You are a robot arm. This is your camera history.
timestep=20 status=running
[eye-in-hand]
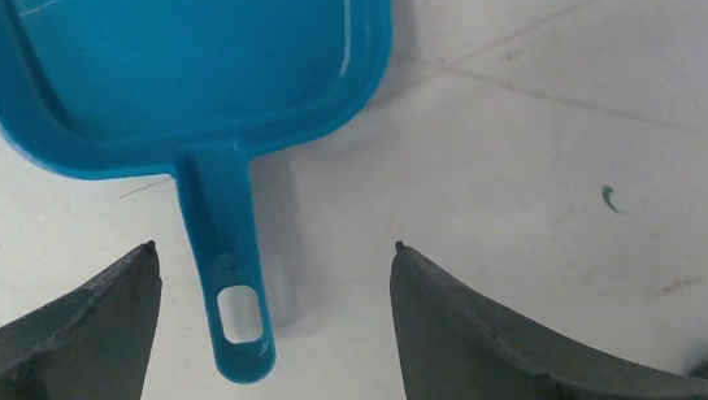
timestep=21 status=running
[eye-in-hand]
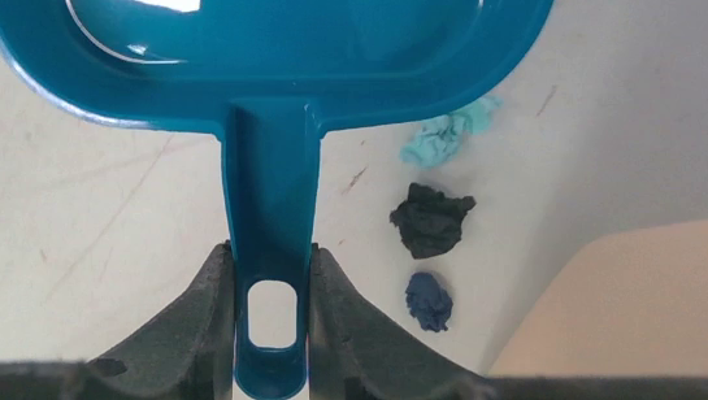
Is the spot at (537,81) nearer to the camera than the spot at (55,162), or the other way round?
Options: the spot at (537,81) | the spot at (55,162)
the spot at (55,162)
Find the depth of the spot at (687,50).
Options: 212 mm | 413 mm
413 mm
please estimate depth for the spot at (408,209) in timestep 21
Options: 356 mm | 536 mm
356 mm
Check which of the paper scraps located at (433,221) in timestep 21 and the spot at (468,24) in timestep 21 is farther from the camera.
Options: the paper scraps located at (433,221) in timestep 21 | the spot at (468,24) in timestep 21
the paper scraps located at (433,221) in timestep 21
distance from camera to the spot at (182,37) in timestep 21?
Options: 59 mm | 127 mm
127 mm
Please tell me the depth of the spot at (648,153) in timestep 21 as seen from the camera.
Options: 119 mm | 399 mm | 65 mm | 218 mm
399 mm
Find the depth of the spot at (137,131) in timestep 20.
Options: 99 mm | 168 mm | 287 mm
168 mm
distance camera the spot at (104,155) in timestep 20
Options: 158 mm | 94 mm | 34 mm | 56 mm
158 mm
